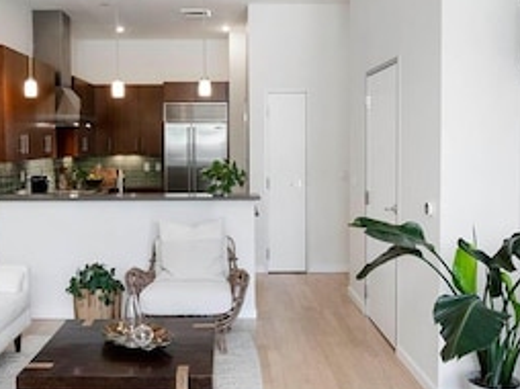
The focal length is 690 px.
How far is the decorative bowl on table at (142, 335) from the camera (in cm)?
370.3
